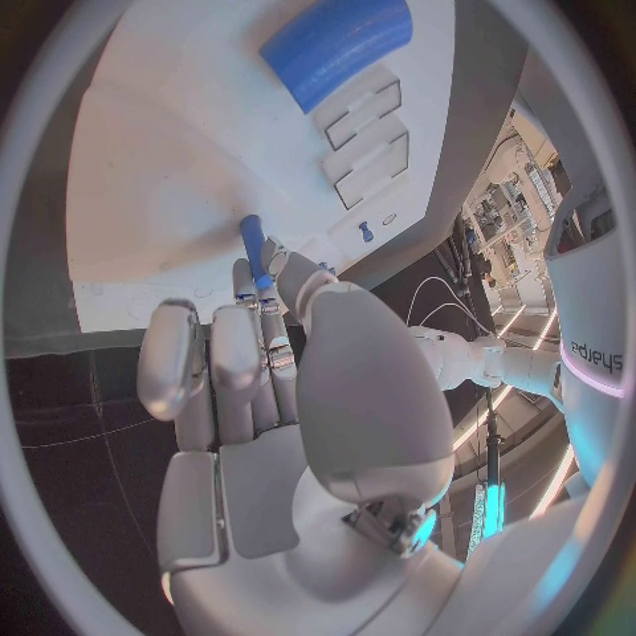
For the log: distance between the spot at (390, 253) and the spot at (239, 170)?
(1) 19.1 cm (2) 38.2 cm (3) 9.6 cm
2
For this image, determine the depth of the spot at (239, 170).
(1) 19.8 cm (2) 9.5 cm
2
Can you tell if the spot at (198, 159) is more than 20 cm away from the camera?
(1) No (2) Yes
1
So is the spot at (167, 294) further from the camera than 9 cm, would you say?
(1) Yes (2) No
1
